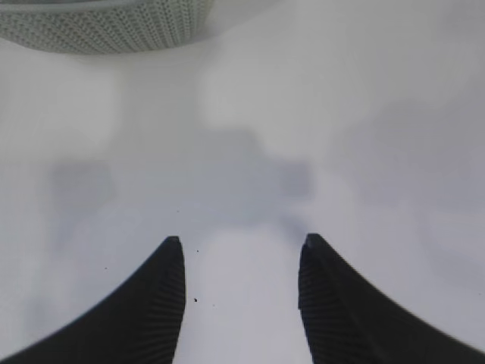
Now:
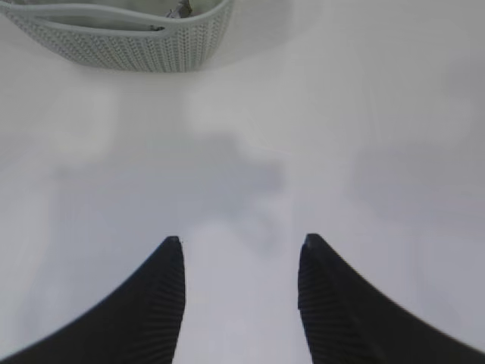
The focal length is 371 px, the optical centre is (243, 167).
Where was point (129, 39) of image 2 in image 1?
[116, 11]
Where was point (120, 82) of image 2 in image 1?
[118, 67]
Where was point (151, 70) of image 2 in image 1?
[150, 47]
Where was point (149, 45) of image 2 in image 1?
[144, 15]
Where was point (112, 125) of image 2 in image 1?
[116, 119]
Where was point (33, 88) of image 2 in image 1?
[20, 88]
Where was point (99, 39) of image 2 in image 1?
[81, 17]
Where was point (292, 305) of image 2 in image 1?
hidden
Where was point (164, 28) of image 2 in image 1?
out of view
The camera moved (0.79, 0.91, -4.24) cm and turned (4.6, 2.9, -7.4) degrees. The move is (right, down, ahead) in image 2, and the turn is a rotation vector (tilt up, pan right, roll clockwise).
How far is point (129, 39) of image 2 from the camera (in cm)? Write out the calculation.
In image 1: (116, 11)
Lens distortion: small
With the camera's turn undone = (116, 11) rotated by (-4.6, -2.9, 7.4) degrees = (118, 27)
Parallax in y = 27 − 39 = -12 px
Pixels from centre = 27 − 167 = -140 px
Depth = (focal length × move down − pixels from centre × move ahead) ÷ parallax = (371 × 0.91 − (-140) × (-4.24)) ÷ (-12) = (337.61 − 593.6) ÷ (-12) = -255.99 ÷ (-12) = 21.3 cm
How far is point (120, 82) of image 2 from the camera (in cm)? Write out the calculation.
In image 1: (118, 67)
Lens distortion: small
With the camera's turn undone = (118, 67) rotated by (-4.6, -2.9, 7.4) degrees = (112, 81)
Parallax in x = 112 − 120 = -8 px, too small to triangulate
Estimated depth ≈ 28.9 cm
